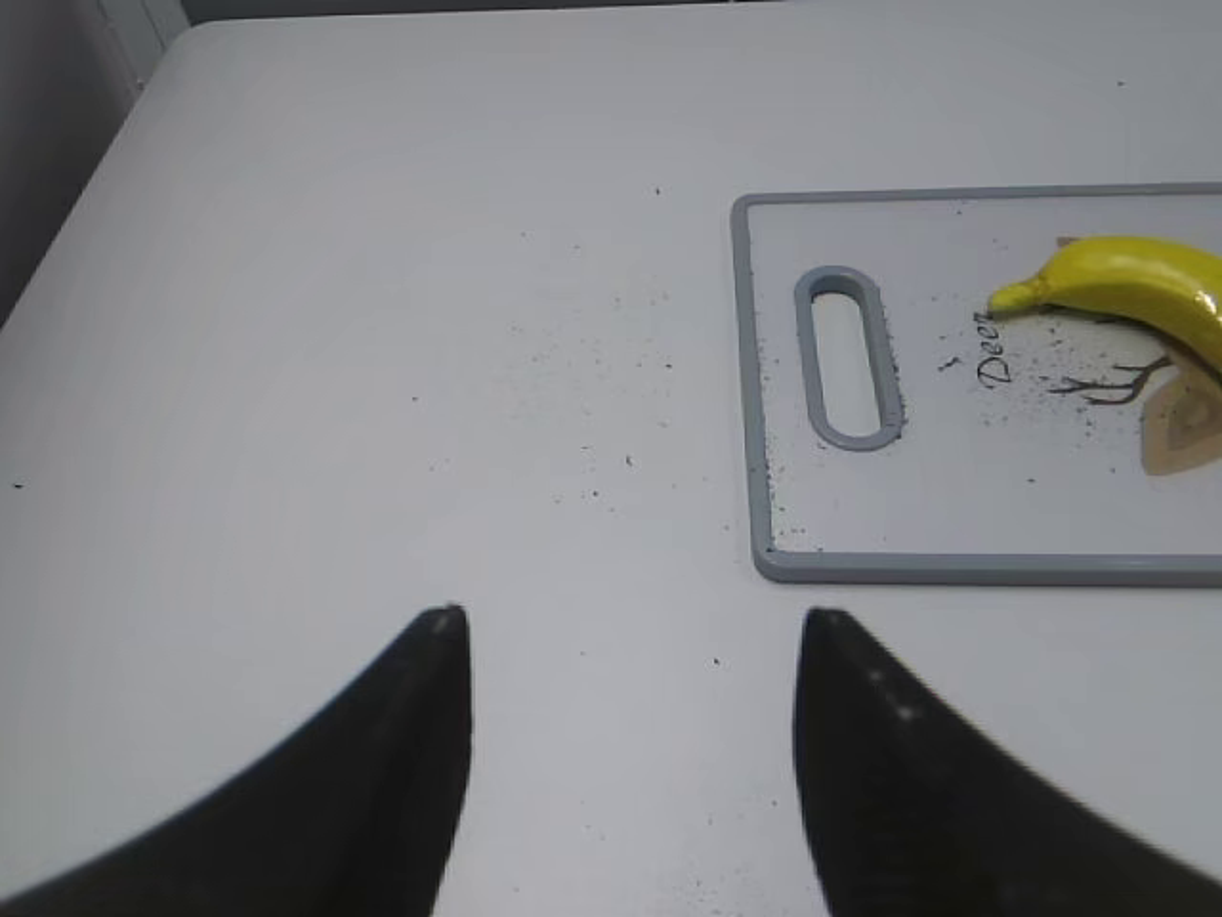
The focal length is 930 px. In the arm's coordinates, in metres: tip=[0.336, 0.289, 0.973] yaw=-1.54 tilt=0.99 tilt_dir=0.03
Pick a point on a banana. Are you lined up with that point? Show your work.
Banana: at (1159, 285)
Spot straight below the gripper: below the image
Gap right in the image ≈ 0.230 m
Gap up in the image ≈ 0.246 m
Image right, in the arm's axes = (cos(yaw), sin(yaw)) = (cos(-1.54), sin(-1.54)) = (0.031, -1.000)
Image up, in the arm's axes = (-sin(yaw), cos(yaw)) = (1.000, 0.031)
Move = gap right × image right + gap up × image up = 0.230 × (0.031, -1.000) + 0.246 × (1.000, 0.031) = (0.253, -0.222) m
Goal = tip + move = (0.336, 0.289) + (0.253, -0.222) = (0.589, 0.067) m
Distance to move = √(0.253² + (-0.222)²) = 0.337 m
Lined up (within 0.02 m)? 0.337 ≥ 0.02, so no
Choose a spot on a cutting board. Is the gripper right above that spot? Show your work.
Cutting board: at (990, 476)
Spot straight below the gripper: below the image
Gap right in the image ≈ 0.148 m
Gap up in the image ≈ 0.168 m
Image right, in the arm's axes = (cos(yaw), sin(yaw)) = (cos(-1.54), sin(-1.54)) = (0.031, -1.000)
Image up, in the arm's axes = (-sin(yaw), cos(yaw)) = (1.000, 0.031)
Move = gap right × image right + gap up × image up = 0.148 × (0.031, -1.000) + 0.168 × (1.000, 0.031) = (0.173, -0.143) m
Goal = tip + move = (0.336, 0.289) + (0.173, -0.143) = (0.509, 0.146) m
Distance to move = √(0.173² + (-0.143)²) = 0.224 m
Lined up (within 0.02 m)? 0.224 ≥ 0.02, so no
